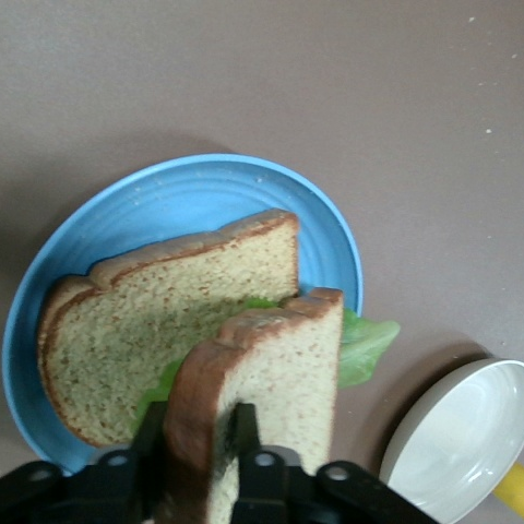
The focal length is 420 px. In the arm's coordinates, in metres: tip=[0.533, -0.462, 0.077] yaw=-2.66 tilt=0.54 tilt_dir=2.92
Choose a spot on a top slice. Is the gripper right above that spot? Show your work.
Top slice: at (269, 405)
Where the gripper would land: (157, 344)
Gap right in the image ~ 0.025 m
Gap up in the image ~ 0.007 m, after correcting for the viewing angle (in raw pixels, the point is below the landing spot)
Image right, in the arm's axes = (cos(yaw), sin(yaw)) = (cos(-2.66), sin(-2.66)) = (-0.886, -0.463)
Image up, in the arm's axes = (-sin(yaw), cos(yaw)) = (0.463, -0.886)
Move = gap right * image right + gap up * image up = 0.025 * (-0.886, -0.463) + 0.007 * (0.463, -0.886) = (-0.019, -0.018) m
Goal = tip + move = (0.533, -0.462) + (-0.019, -0.018) = (0.514, -0.480) m
Length of the move = sqrt((-0.019)**2 + (-0.018)**2) = 0.026 m
Lined up (within 0.02 m)? 0.026 >= 0.02, so no
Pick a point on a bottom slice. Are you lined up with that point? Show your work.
Bottom slice: at (150, 328)
Where the gripper would land: (157, 344)
Gap right in the image ~ -0.002 m
Gap up in the image ~ 0.010 m
Image right, in the arm's axes = (cos(yaw), sin(yaw)) = (cos(-2.66), sin(-2.66)) = (-0.886, -0.463)
Image up, in the arm's axes = (-sin(yaw), cos(yaw)) = (0.463, -0.886)
Move = gap right * image right + gap up * image up = -0.002 * (-0.886, -0.463) + 0.010 * (0.463, -0.886) = (0.006, -0.008) m
Goal = tip + move = (0.533, -0.462) + (0.006, -0.008) = (0.539, -0.470) m
Length of the move = sqrt(0.006**2 + (-0.008)**2) = 0.010 m
Lined up (within 0.02 m)? 0.010 < 0.02, so yes
